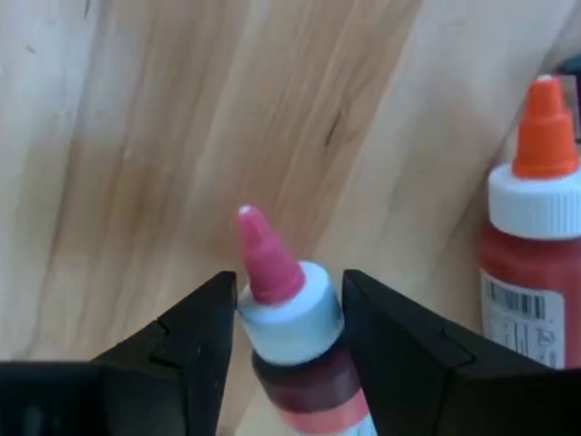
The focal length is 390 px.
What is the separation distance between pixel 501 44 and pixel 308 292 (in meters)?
0.089

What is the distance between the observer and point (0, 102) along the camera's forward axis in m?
0.090

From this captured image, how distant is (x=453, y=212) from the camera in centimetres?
13.3

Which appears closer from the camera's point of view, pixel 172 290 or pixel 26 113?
pixel 26 113

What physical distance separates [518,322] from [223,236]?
96mm

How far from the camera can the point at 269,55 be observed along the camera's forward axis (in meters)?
0.102

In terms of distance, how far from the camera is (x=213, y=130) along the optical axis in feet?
0.344

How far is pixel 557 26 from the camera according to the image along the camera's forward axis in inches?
4.68

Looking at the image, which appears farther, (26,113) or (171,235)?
(171,235)

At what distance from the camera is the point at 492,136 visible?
0.415 feet

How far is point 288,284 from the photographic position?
10.3cm

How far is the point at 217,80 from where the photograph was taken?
101 mm

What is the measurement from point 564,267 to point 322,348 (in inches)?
2.72

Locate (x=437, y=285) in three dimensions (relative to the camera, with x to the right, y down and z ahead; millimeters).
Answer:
(51, 24, 143)

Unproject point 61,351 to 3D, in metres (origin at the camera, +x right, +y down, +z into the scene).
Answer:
(-0.072, 0.042, 0.116)

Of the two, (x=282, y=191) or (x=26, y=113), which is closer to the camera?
(x=26, y=113)

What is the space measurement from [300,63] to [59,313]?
0.330 feet

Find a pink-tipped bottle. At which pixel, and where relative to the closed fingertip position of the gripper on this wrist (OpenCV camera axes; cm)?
(282,317), offset (-0.2, 0.5, -0.9)
